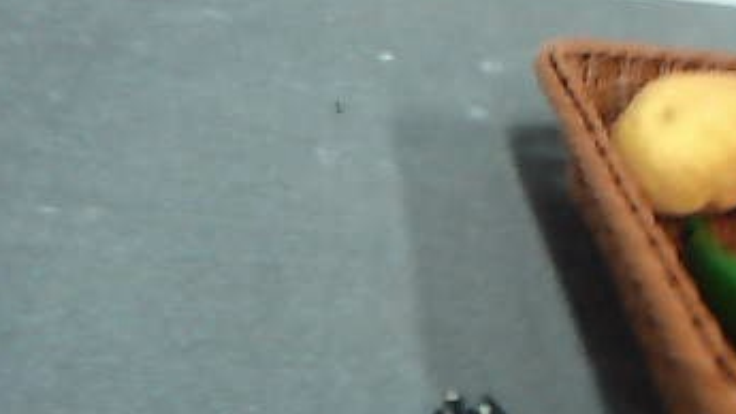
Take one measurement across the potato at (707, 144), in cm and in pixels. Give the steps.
Real size ≈ 6.4 cm
Edges: (707, 71), (707, 212)
Apparent size = 212 − 71 = 141 px
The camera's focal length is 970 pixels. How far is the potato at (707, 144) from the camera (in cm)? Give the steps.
Depth = focal length × real size ÷ apparent size = 970 × 6.4 ÷ 141 = 44.0 cm
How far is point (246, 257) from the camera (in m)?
0.375
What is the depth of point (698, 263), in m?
0.382
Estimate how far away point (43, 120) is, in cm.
43.9
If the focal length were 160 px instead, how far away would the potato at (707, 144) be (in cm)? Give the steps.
Depth = focal length × real size ÷ apparent size = 160 × 6.4 ÷ 141 = 7.3 cm
